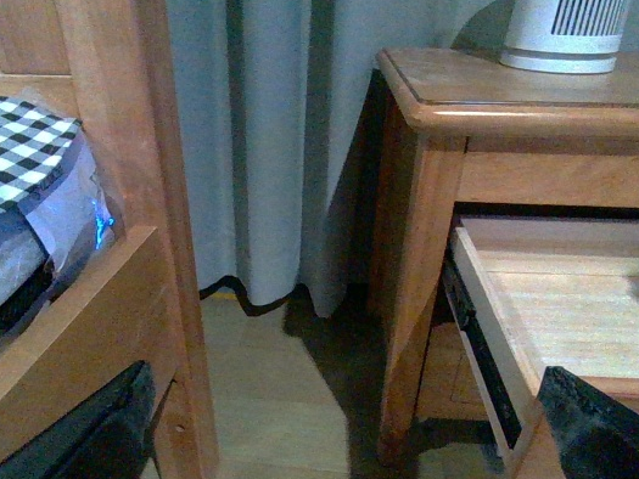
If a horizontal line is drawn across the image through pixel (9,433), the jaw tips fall above it.
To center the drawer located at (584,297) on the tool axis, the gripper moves 22 centimeters right and 13 centimeters down.
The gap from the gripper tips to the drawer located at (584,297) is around 35 centimeters.
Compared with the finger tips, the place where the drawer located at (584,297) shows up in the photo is higher.
